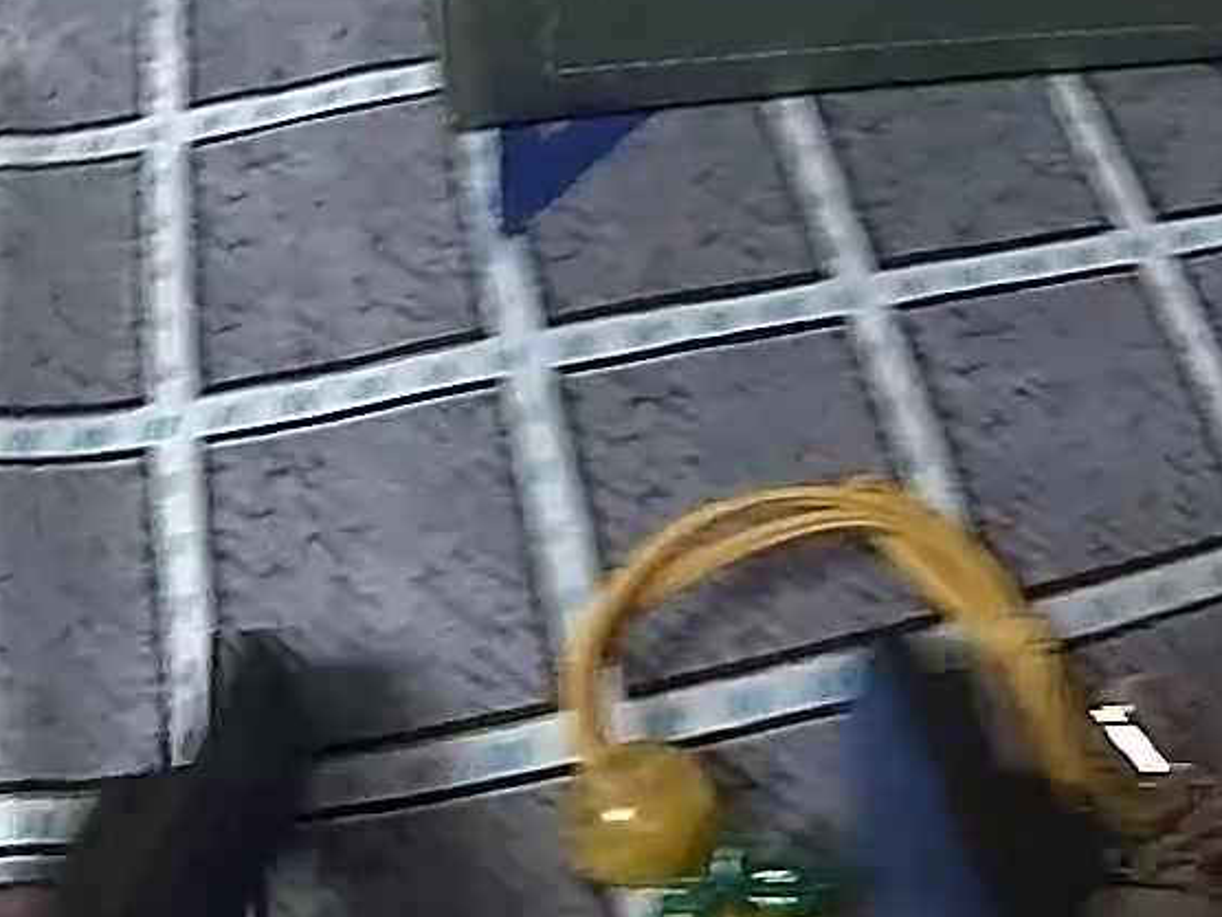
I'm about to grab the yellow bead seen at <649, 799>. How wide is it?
Roughly 0.013m
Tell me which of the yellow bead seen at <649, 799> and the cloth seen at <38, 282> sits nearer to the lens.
The yellow bead
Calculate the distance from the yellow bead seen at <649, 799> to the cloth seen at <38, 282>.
Roughly 0.094m
